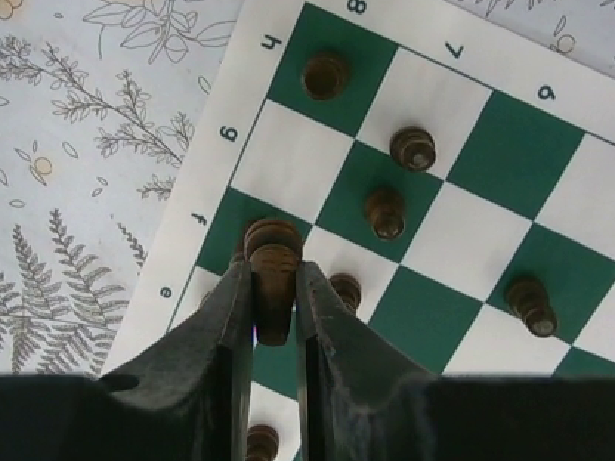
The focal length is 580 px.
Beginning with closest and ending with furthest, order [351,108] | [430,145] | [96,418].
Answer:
[96,418], [430,145], [351,108]

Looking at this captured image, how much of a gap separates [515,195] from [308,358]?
5.99 inches

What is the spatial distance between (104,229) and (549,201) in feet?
0.576

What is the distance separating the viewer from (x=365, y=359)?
0.282 ft

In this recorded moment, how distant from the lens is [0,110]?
0.738 ft

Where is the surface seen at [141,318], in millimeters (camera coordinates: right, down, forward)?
(-71, 38, 247)

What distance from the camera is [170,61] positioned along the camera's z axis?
21.4cm

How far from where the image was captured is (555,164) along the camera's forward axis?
8.44 inches

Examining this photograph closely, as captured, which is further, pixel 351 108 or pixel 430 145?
pixel 351 108

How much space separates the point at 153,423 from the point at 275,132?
182 mm

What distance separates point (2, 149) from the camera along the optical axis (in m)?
0.230

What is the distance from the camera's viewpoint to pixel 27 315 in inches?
9.93

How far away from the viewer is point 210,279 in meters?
0.239

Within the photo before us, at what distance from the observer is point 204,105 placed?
21.8 cm

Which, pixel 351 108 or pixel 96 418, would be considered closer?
pixel 96 418

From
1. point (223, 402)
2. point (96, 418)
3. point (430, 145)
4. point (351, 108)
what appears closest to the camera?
point (96, 418)

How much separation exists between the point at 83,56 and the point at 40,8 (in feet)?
0.079

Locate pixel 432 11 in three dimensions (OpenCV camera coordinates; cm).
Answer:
(4.4, -7.7, 20.1)

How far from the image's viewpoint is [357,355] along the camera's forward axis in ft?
0.286

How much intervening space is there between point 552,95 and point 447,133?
3.8 centimetres

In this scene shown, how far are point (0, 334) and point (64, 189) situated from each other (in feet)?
0.257

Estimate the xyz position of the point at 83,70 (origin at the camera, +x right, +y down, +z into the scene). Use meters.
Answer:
(-0.087, -0.062, 0.217)

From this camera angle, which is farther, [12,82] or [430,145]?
[12,82]
